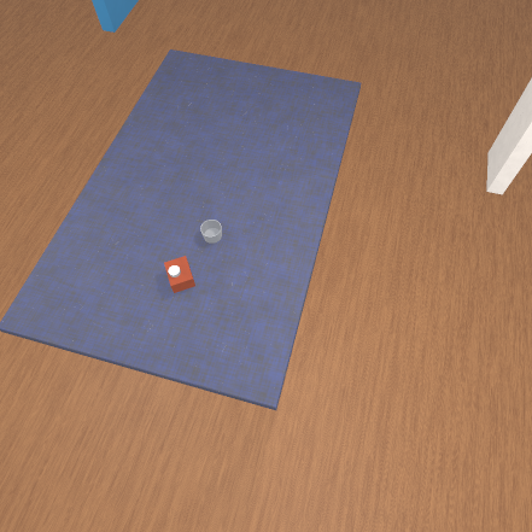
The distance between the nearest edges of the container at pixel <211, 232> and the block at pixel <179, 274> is 74 millimeters.
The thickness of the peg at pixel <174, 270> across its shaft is 28 millimeters.
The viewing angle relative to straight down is 28°.
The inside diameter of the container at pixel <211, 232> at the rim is 50 millimeters.
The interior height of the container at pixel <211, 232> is 34 millimeters.
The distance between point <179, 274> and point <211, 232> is 165 millimeters.
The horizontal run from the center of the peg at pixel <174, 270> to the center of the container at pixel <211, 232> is 151 millimeters.
